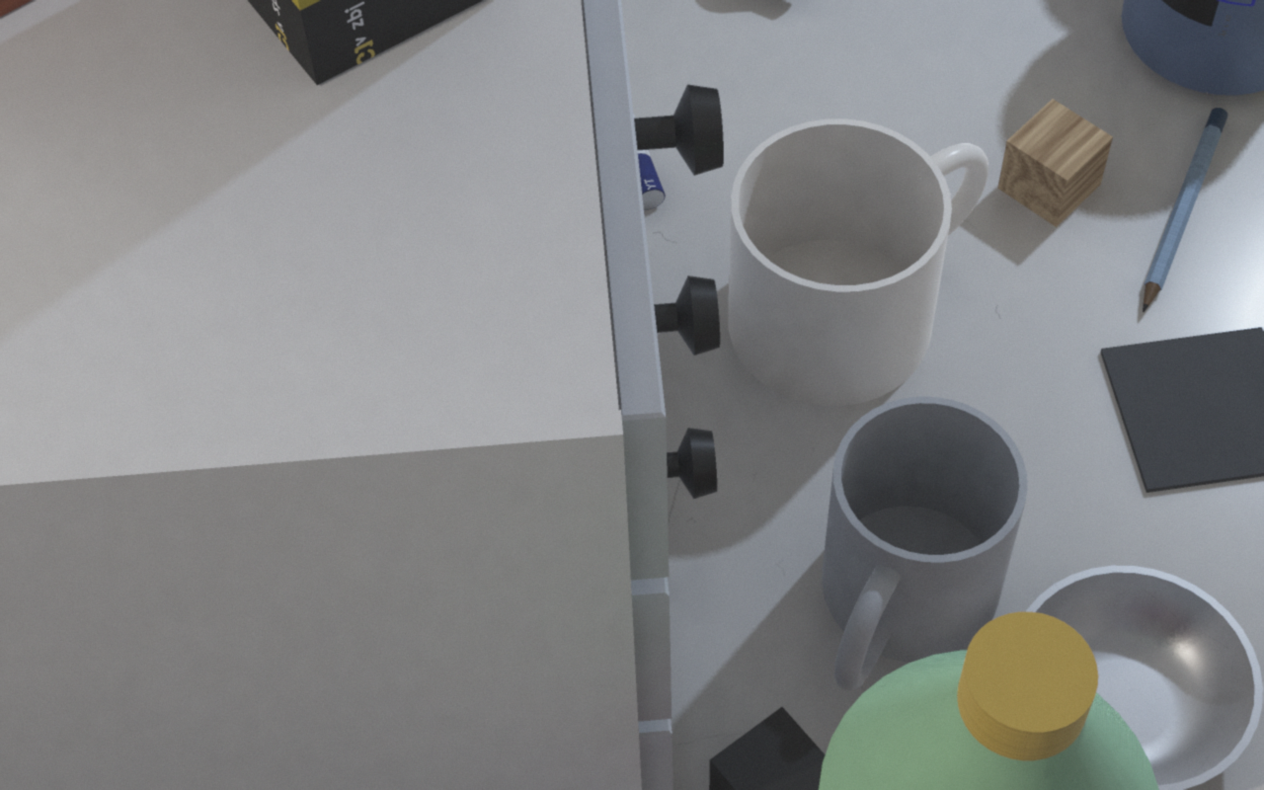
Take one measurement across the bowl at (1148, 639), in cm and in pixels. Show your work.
True size ≈ 8.9 cm
Endpoints: (1095, 567), (1237, 758)
Size in the image = sqrt((1237 - 1095)^2 + (758 - 567)^2) = 238 px
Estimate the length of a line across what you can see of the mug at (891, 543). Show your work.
True size ≈ 6.9 cm
Endpoints: (825, 536), (1010, 556)
Size in the image = sqrt((1010 - 825)^2 + (556 - 536)^2) = 186 px
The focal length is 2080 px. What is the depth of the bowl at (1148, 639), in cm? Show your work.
Distance = focal length * true size / size in the image = 2080 * 8.9 / 238 = 77.8 cm
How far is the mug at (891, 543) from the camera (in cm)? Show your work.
Distance = focal length * true size / size in the image = 2080 * 6.9 / 186 = 77.2 cm
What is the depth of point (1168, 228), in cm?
91.9
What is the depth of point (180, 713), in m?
0.629
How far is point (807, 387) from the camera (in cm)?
87.2
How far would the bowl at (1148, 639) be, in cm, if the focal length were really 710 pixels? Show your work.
Distance = focal length * true size / size in the image = 710 * 8.9 / 238 = 26.6 cm
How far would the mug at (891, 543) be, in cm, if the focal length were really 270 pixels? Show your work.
Distance = focal length * true size / size in the image = 270 * 6.9 / 186 = 10.0 cm
